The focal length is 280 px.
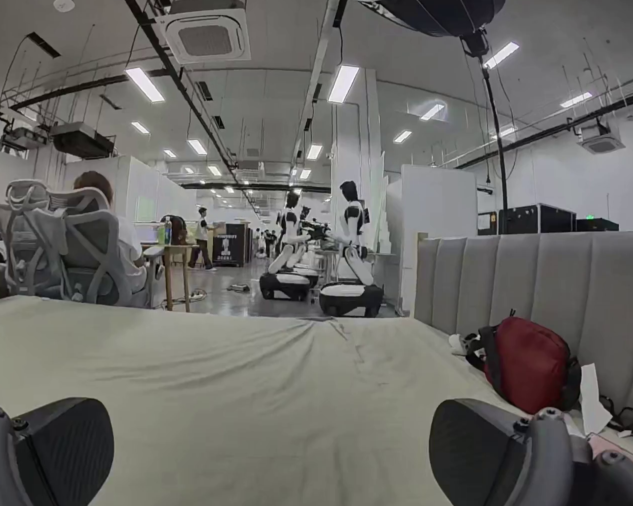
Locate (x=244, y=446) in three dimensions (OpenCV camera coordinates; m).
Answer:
(-0.094, 0.278, 0.337)

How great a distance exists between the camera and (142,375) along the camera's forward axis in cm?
48.3

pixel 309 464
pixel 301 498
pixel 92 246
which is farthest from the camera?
pixel 92 246

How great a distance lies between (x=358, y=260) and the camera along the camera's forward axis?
2967mm

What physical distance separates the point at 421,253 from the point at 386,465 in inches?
35.55

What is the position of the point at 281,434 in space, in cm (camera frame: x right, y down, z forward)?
(-4.5, 27.9, 37.9)

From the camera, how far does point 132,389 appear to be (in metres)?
0.424

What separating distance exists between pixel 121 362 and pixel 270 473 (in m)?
0.460

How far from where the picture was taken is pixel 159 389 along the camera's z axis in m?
0.449

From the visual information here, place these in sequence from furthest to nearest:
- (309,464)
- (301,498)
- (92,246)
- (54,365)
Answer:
(92,246) > (54,365) > (309,464) > (301,498)

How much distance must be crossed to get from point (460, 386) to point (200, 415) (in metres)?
0.537

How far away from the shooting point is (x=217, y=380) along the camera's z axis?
1.731 feet

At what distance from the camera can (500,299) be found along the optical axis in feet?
2.225

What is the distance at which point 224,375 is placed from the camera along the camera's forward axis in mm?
553

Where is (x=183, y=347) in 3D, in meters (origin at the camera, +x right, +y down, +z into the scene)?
(-0.350, 0.254, 0.675)

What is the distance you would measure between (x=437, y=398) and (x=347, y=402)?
18.9 cm

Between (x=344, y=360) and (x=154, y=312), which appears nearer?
(x=344, y=360)

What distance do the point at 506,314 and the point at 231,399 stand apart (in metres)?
0.697

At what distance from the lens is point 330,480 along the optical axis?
11.27 inches

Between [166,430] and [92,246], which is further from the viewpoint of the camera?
[92,246]

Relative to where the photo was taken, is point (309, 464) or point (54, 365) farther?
point (54, 365)

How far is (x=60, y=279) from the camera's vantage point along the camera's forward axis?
94.7 centimetres

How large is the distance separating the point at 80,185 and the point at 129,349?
81.3cm
